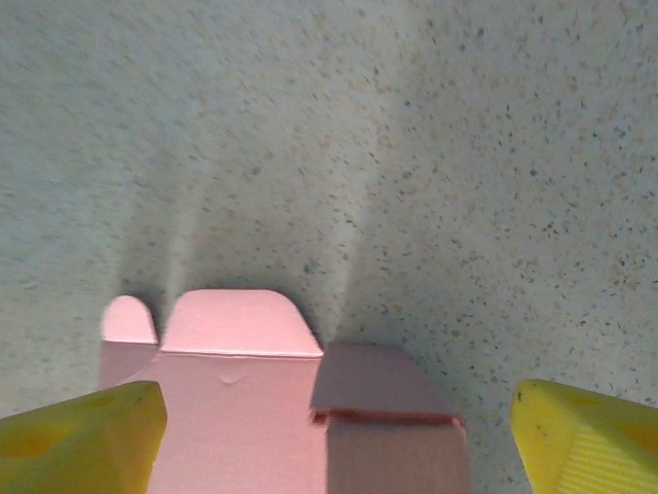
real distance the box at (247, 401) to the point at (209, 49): 0.21 m
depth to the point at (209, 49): 0.24 m
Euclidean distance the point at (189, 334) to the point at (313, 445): 0.09 m
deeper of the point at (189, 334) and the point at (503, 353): the point at (189, 334)
